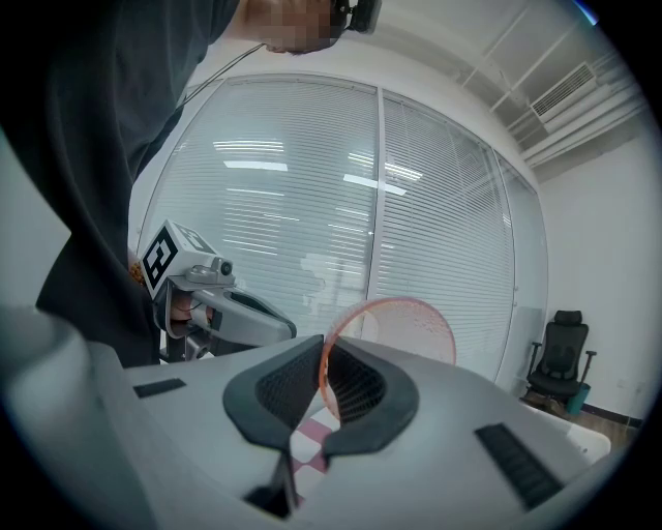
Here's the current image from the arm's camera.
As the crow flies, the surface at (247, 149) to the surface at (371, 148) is 23.1 inches.
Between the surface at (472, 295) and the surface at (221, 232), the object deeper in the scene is the surface at (472, 295).
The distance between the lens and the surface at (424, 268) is 23.9 inches.
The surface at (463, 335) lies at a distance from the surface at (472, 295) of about 8.3 inches.
